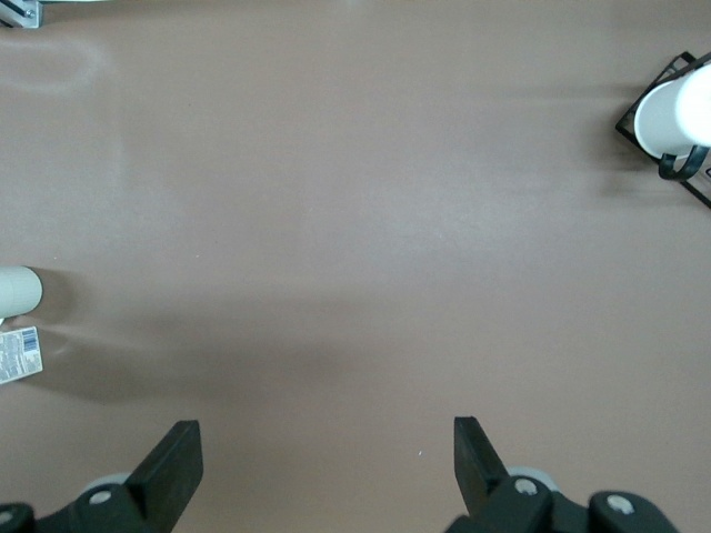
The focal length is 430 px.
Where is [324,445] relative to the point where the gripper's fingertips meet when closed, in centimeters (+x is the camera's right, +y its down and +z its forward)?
(-4.0, 21.0, 48.7)

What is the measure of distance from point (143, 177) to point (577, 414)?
0.733 m

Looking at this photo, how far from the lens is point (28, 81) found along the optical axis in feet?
2.119

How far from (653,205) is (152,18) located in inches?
30.39

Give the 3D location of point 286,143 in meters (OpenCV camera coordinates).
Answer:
(-0.105, -0.182, 0.627)

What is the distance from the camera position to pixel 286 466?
656 millimetres

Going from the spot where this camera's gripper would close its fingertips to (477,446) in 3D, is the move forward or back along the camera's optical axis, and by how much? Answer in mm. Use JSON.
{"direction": "back", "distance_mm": 39}

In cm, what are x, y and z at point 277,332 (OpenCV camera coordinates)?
(-12.2, 9.6, 64.5)

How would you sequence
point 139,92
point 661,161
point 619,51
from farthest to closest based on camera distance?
point 139,92 > point 619,51 > point 661,161

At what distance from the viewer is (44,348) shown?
669 mm

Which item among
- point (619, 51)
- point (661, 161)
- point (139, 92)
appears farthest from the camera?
point (139, 92)

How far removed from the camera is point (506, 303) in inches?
24.40

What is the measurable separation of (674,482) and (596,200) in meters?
0.426

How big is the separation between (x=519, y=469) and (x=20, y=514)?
0.668 metres

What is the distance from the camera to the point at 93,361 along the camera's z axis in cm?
66.6

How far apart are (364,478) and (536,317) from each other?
351 mm

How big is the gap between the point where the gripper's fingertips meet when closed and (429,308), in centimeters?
47.8

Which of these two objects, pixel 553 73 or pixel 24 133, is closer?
pixel 553 73

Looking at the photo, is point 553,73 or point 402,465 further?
point 402,465

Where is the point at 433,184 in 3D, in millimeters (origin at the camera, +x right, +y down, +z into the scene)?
(108, -119, 616)

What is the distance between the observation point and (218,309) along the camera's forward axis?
2.128 ft

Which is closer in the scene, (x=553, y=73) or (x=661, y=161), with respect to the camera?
(x=661, y=161)

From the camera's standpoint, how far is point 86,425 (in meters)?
0.673

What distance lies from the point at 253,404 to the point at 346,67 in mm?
518

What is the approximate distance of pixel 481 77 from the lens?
0.602 metres

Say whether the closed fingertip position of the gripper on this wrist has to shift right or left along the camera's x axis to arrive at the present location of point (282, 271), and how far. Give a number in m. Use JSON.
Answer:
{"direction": "left", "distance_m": 0.101}

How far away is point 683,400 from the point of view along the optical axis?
0.611 metres
